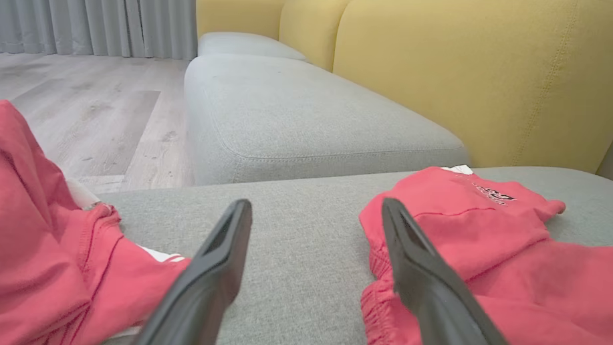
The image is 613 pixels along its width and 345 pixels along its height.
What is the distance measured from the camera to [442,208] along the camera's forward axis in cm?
23.2

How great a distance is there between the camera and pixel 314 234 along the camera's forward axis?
27.8cm

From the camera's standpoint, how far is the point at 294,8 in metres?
2.179

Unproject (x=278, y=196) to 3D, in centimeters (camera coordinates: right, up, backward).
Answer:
(-2.9, -2.6, -34.9)

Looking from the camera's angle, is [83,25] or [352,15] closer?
[352,15]

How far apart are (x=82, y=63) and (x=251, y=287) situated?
3186 mm

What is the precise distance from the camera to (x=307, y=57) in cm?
191.9

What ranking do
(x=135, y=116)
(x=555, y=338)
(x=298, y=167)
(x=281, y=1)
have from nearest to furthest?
1. (x=555, y=338)
2. (x=298, y=167)
3. (x=135, y=116)
4. (x=281, y=1)

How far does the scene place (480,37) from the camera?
2.440ft

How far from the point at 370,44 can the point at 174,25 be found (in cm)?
260.6

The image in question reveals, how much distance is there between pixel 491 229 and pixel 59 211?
0.305m

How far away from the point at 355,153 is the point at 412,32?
0.601 metres

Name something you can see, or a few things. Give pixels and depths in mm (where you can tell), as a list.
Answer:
- shorts [555, 303]
- yellow backrest [488, 61]: 720 mm

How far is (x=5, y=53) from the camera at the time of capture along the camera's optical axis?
2.799 m

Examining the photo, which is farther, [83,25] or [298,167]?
[83,25]

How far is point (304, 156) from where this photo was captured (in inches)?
22.32

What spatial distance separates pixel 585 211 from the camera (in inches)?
14.57

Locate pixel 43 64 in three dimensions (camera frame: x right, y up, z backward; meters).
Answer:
(-2.050, 0.846, -2.562)
